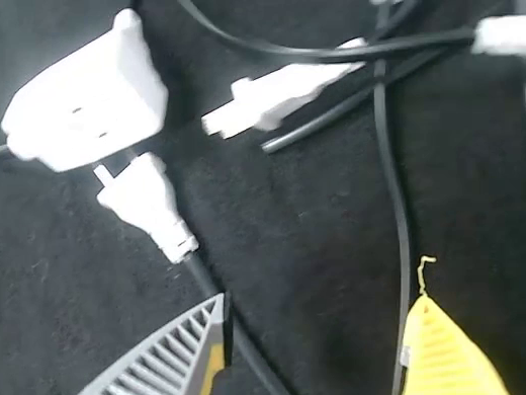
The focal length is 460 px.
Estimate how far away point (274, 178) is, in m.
0.16
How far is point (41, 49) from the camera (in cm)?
21.0
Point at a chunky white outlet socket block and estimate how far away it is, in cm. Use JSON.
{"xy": [85, 96], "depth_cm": 15.4}
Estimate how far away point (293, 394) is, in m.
0.14
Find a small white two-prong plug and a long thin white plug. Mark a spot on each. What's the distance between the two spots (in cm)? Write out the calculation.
Small white two-prong plug: pixel (146, 203), depth ≈ 16.6 cm
Long thin white plug: pixel (277, 91), depth ≈ 14.7 cm
Offset across the image ≈ 5.8 cm
Depth offset = 16.6 - 14.7 = 1.9 cm
Distance = sqrt(offset across the image^2 + depth offset^2) = sqrt(5.8^2 + 1.9^2) = 6.1 cm
